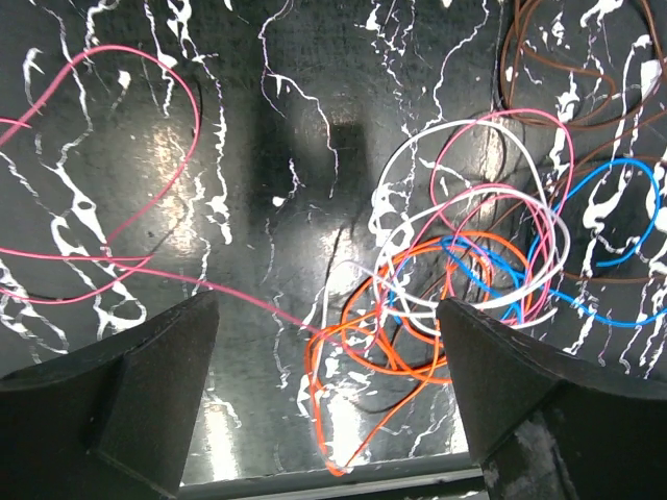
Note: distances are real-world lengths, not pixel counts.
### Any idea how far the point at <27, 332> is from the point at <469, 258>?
Around 255 mm, point to point.

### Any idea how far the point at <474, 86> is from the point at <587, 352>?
Around 199 mm, point to point.

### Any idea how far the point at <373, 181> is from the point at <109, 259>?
Around 147 mm, point to point.

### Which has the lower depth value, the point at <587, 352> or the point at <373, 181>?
Going with the point at <373, 181>.

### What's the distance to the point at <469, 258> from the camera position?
Depth: 242 mm.

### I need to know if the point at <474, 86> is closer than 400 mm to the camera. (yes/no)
Yes

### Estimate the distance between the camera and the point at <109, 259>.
Around 215 mm.

